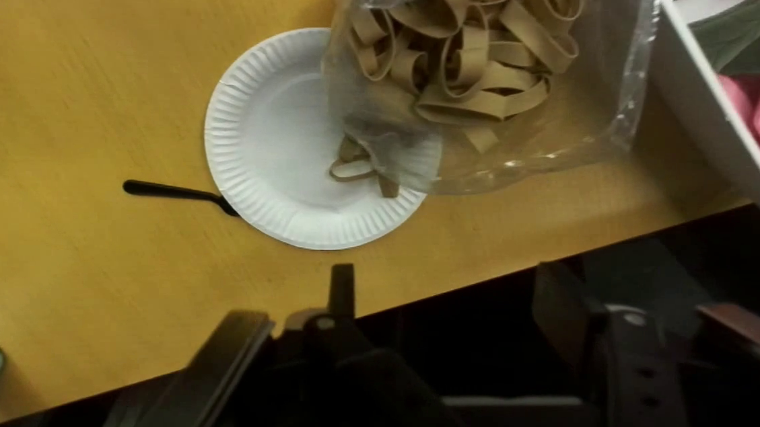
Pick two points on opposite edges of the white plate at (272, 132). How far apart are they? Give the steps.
Real size ~ 21.8 cm
Edges: (242, 55), (353, 246)
Apparent size = sqrt((353 - 242)**2 + (246 - 55)**2) = 221 px
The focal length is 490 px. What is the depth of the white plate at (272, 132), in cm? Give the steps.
Depth = focal length * real size / apparent size = 490 * 21.8 / 221 = 48.3 cm
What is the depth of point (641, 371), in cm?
9.7
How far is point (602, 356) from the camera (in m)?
0.108
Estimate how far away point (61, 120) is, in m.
0.480
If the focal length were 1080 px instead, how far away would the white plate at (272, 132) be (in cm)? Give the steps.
Depth = focal length * real size / apparent size = 1080 * 21.8 / 221 = 106.5 cm
